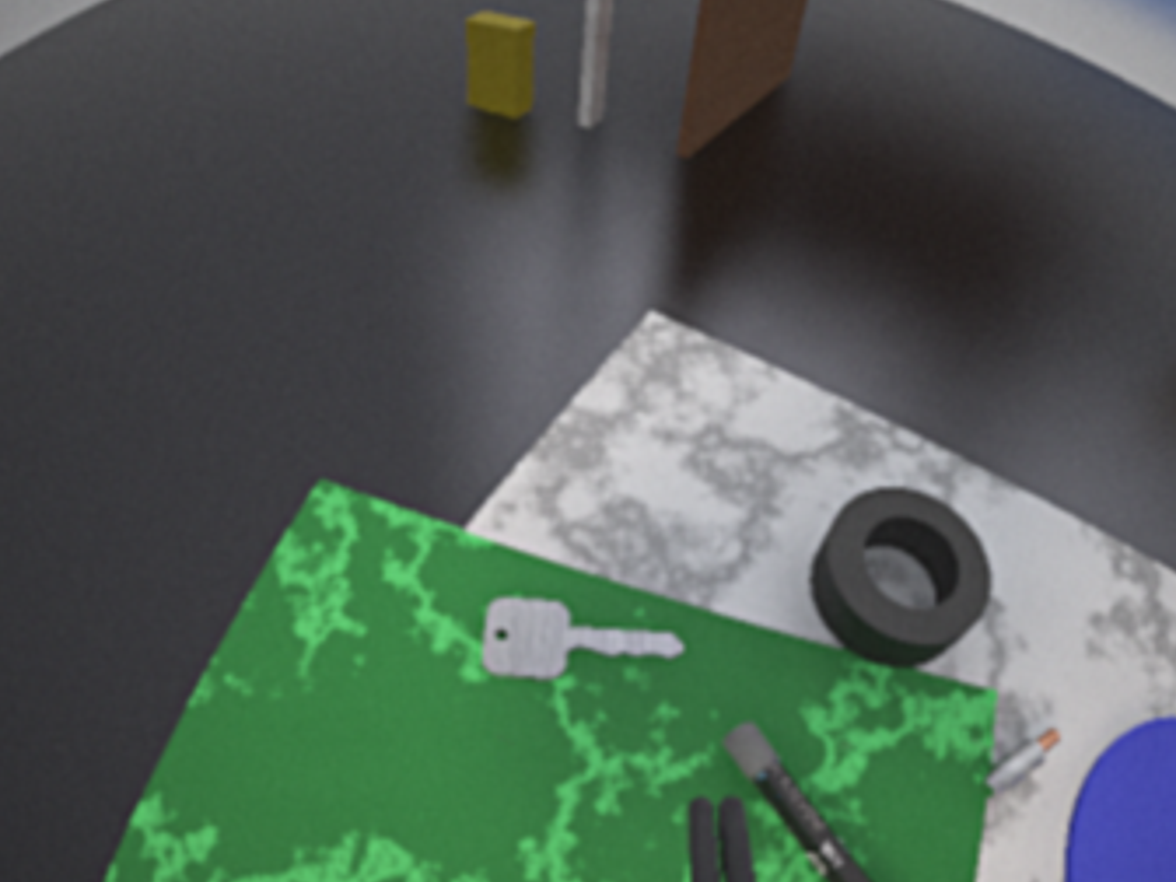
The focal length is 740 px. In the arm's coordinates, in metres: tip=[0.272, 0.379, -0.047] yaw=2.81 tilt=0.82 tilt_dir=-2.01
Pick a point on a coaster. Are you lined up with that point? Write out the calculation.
Coaster: at (1174, 866)
Spot straight below the gripper: (687, 842)
Offset right in the image ≈ 0.156 m
Offset up in the image ≈ -0.026 m
Image right, in the arm's axes = (cos(yaw), sin(yaw)) = (cos(2.81), sin(2.81)) = (-0.946, 0.326)
Image up, in the arm's axes = (-sin(yaw), cos(yaw)) = (-0.326, -0.946)
Move = offset right × image right + offset up × image up = 0.156 × (-0.946, 0.326) + (-0.026) × (-0.326, -0.946) = (-0.139, 0.075) m
New position = tip + move = (0.272, 0.379) + (-0.139, 0.075) = (0.133, 0.454) m
Length of the move = √((-0.139)² + 0.075²) = 0.158 m
Lined up (within 0.02 m)? 0.158 ≥ 0.02, so no
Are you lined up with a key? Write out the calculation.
Key: at (551, 642)
Spot straight below the gripper: (687, 842)
Offset right in the image ≈ -0.038 m
Offset up in the image ≈ 0.055 m
Image right, in the arm's axes = (cos(yaw), sin(yaw)) = (cos(2.81), sin(2.81)) = (-0.946, 0.326)
Image up, in the arm's axes = (-sin(yaw), cos(yaw)) = (-0.326, -0.946)
Move = offset right × image right + offset up × image up = -0.038 × (-0.946, 0.326) + 0.055 × (-0.326, -0.946) = (0.018, -0.064) m
New position = tip + move = (0.272, 0.379) + (0.018, -0.064) = (0.290, 0.315) m
Length of the move = √(0.018² + (-0.064)²) = 0.066 m
Lined up (within 0.02 m)? 0.066 ≥ 0.02, so no
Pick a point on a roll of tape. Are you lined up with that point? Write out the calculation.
Roll of tape: at (922, 540)
Spot straight below the gripper: (687, 842)
Offset right in the image ≈ 0.077 m
Offset up in the image ≈ 0.091 m
Image right, in the arm's axes = (cos(yaw), sin(yaw)) = (cos(2.81), sin(2.81)) = (-0.946, 0.326)
Image up, in the arm's axes = (-sin(yaw), cos(yaw)) = (-0.326, -0.946)
Move = offset right × image right + offset up × image up = 0.077 × (-0.946, 0.326) + 0.091 × (-0.326, -0.946) = (-0.103, -0.061) m
New position = tip + move = (0.272, 0.379) + (-0.103, -0.061) = (0.169, 0.318) m
Length of the move = √((-0.103)² + (-0.061)²) = 0.120 m
Lined up (within 0.02 m)? 0.120 ≥ 0.02, so no
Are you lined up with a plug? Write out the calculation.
Plug: at (1020, 764)
Spot straight below the gripper: (687, 842)
Offset right in the image ≈ 0.097 m
Offset up in the image ≈ 0.016 m
Image right, in the arm's axes = (cos(yaw), sin(yaw)) = (cos(2.81), sin(2.81)) = (-0.946, 0.326)
Image up, in the arm's axes = (-sin(yaw), cos(yaw)) = (-0.326, -0.946)
Move = offset right × image right + offset up × image up = 0.097 × (-0.946, 0.326) + 0.016 × (-0.326, -0.946) = (-0.097, 0.016) m
New position = tip + move = (0.272, 0.379) + (-0.097, 0.016) = (0.175, 0.395) m
Length of the move = √((-0.097)² + 0.016²) = 0.098 m
Lined up (within 0.02 m)? 0.098 ≥ 0.02, so no
